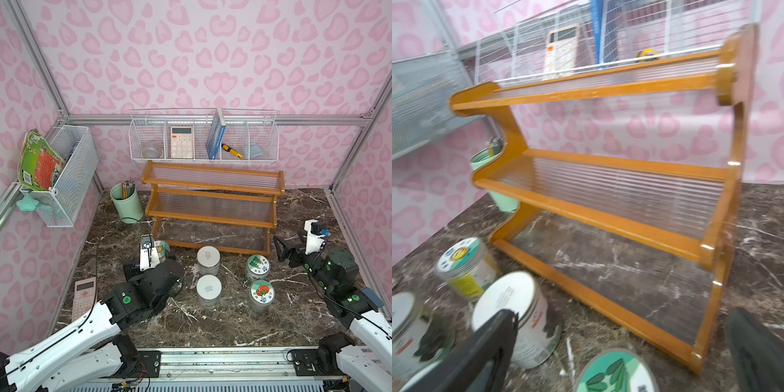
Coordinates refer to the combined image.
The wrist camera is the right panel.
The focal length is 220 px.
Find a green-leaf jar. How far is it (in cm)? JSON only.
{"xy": [616, 373], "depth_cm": 21.4}
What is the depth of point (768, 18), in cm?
38.0
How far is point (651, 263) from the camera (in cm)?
40.3
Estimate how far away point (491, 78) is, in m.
0.721
